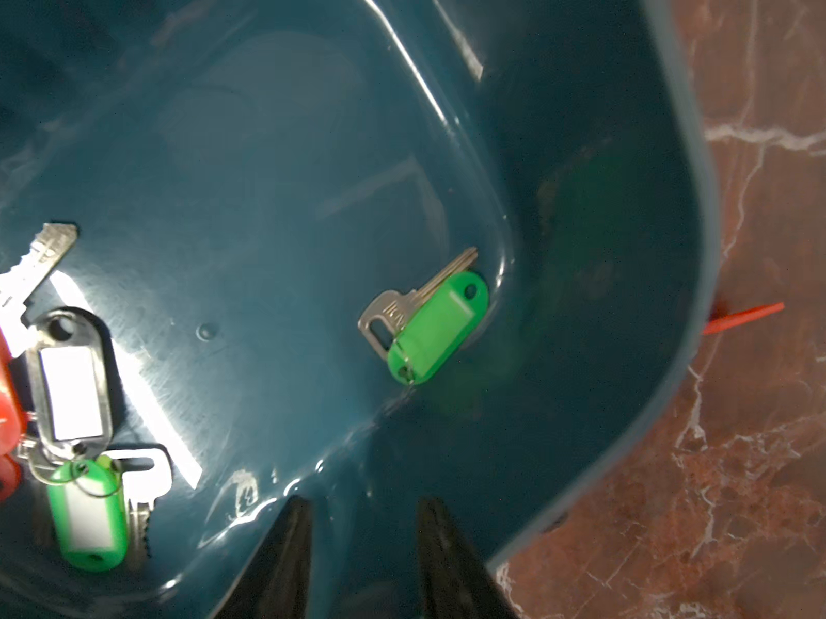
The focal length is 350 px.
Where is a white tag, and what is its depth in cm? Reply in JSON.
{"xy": [69, 366], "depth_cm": 11.4}
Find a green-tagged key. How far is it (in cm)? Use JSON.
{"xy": [86, 501], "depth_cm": 12.5}
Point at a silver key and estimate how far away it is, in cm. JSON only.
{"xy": [392, 308], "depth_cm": 13.2}
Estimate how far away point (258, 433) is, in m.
0.133
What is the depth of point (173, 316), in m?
0.119
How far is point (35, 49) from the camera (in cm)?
9.6
